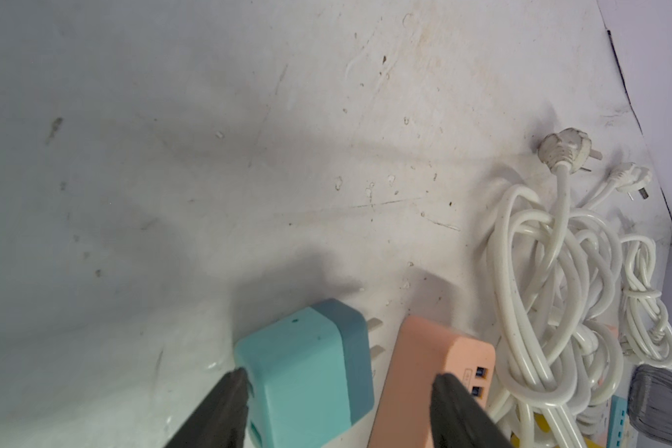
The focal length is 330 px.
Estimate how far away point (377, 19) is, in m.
0.154
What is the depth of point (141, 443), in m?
0.108
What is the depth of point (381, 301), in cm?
17.0
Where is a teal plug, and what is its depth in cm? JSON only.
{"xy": [304, 373], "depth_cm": 11.4}
